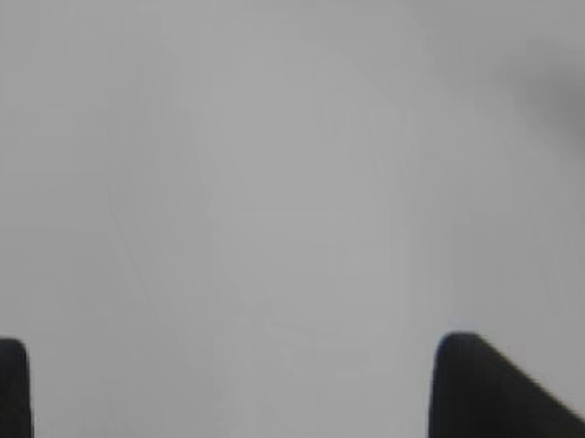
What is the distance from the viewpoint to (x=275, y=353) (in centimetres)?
39.4

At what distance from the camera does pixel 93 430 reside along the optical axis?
371 mm

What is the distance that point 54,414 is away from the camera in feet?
1.24

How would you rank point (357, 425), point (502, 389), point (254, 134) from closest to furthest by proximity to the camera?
1. point (502, 389)
2. point (357, 425)
3. point (254, 134)

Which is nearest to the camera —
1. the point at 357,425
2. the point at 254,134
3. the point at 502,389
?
the point at 502,389

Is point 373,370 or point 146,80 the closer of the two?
point 373,370

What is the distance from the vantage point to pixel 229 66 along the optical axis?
525 millimetres

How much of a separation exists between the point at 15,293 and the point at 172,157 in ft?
0.40

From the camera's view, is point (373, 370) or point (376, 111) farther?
point (376, 111)

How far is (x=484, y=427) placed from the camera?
0.10m

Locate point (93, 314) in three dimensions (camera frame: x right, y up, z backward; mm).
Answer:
(-102, -49, -409)

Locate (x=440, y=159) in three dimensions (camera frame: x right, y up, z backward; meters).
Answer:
(0.084, 0.035, -0.470)

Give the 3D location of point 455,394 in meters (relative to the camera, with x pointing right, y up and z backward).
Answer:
(0.021, -0.023, -0.112)

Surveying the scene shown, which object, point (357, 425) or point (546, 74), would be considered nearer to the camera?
point (357, 425)

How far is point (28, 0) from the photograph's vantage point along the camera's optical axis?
0.58 meters

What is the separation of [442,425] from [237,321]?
0.956ft

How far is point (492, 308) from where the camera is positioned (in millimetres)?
409

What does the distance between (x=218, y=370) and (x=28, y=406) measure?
0.28 metres

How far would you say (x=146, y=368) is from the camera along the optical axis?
0.39 metres

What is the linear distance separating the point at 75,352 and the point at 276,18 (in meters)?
0.28

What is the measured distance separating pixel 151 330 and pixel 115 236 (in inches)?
2.55

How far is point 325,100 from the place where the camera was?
1.650 feet
